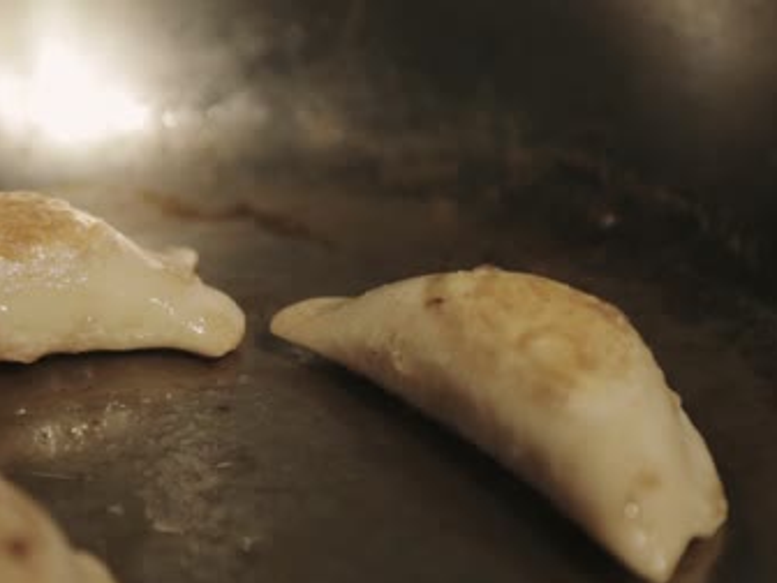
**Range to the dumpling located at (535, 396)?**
It's 31.9 cm away.

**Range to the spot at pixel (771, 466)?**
It's 32.7 cm away.

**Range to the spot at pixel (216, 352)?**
It's 34.9 cm away.

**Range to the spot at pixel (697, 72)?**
It's 39.3 cm away.

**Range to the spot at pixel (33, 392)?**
It's 34.6 cm away.

